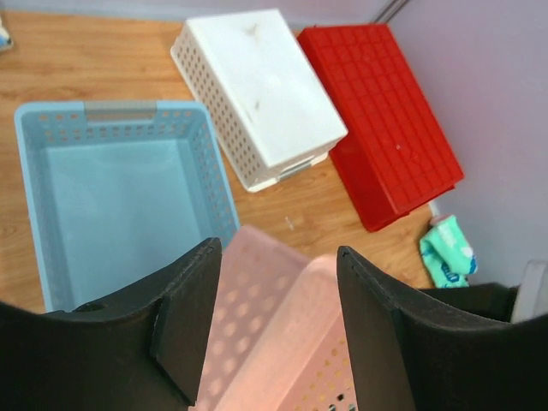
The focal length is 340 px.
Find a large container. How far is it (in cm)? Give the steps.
Position in the image: (395, 162)
Edge pixels: (327, 27), (417, 206)
Size in pixels = sqrt((417 - 327)^2 + (206 - 27)^2) = 200 px
True size: about 40.2 cm
Depth = focal length * true size / size in pixels = 340 * 40.2 / 200 = 68.3 cm
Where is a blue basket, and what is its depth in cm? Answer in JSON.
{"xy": [126, 183], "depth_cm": 45.4}
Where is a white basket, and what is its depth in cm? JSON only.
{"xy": [242, 63], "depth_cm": 53.6}
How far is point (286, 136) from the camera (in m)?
0.54
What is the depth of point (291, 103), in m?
0.56
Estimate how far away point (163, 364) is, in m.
0.08
